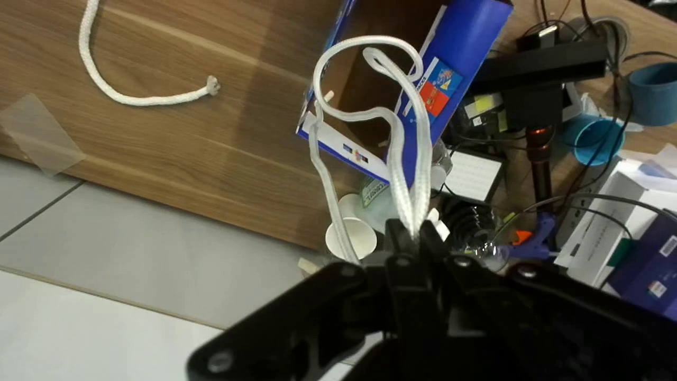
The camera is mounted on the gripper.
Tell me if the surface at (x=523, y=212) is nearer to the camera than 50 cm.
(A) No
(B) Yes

(A)

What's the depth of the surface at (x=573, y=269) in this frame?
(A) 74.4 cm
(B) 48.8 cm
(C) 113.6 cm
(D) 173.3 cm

(A)

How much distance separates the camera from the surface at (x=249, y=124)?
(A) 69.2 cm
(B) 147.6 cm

(A)

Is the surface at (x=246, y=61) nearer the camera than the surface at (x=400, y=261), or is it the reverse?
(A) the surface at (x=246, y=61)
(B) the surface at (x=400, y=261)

(B)

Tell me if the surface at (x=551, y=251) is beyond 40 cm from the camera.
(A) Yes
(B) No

(A)

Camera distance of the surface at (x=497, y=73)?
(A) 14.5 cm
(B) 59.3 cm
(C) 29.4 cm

(B)

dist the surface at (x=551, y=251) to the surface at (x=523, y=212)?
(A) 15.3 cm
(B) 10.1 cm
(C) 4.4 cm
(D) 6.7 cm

(B)

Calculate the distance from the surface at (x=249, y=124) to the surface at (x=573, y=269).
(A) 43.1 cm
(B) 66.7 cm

(B)

